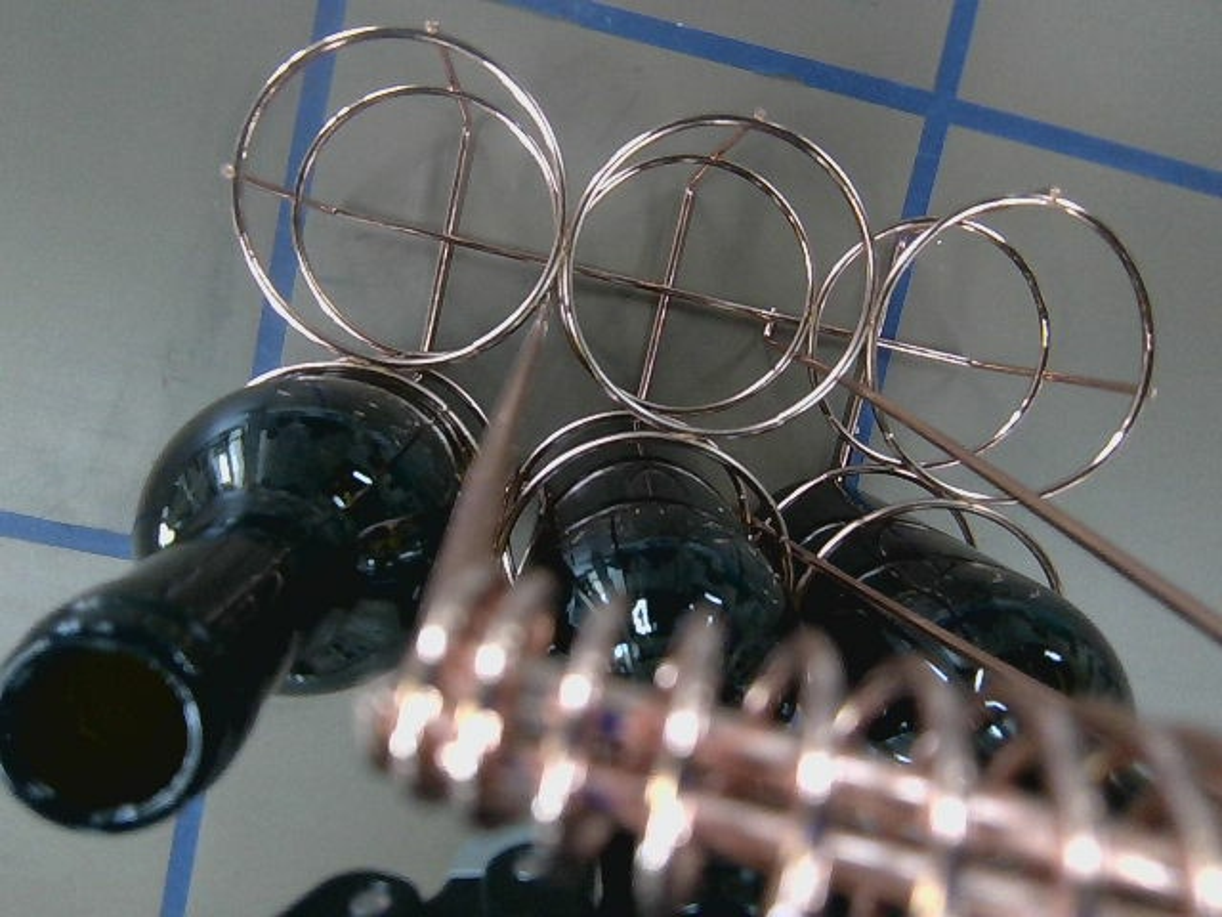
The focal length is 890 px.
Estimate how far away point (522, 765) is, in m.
0.11
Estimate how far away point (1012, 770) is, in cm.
18.4
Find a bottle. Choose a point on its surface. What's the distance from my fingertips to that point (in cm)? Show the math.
Where the fingertips would meet: pixel (680, 778), depth ≈ 16.0 cm
Bottle: pixel (287, 449), depth ≈ 18.3 cm
Ahead = object depth - fingertip depth = 18.3 - 16.0 = 2.3 cm
Right of the fingertips ≈ -7.9 cm
Down from the fingertips ≈ -5.9 cm
Straight-line distance = sqrt(ahead^2 + right^2 + down^2) = sqrt(2.3^2 + (-7.9)^2 + (-5.9)^2) = 10.1 cm
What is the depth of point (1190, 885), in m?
0.12
